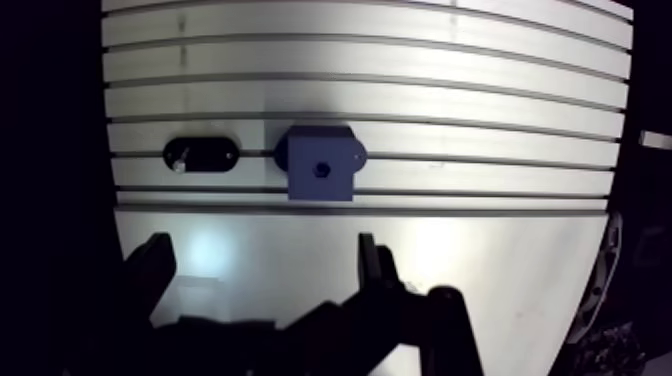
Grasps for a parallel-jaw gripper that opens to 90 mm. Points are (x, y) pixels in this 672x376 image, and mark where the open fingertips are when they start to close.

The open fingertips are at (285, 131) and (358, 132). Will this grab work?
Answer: Yes

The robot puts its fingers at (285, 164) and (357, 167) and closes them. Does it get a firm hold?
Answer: Yes

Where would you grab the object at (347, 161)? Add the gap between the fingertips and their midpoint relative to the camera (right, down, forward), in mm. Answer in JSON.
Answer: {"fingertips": [[283, 161], [358, 162]], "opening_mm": 90, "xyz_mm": [-13, -44, 456]}

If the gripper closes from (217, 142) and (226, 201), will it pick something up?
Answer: No

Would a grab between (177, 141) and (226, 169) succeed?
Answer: No

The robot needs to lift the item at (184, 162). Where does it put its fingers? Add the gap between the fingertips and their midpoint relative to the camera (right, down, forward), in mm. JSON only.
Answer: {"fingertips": [[200, 129], [203, 180]], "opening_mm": 69, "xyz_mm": [-171, -57, 481]}

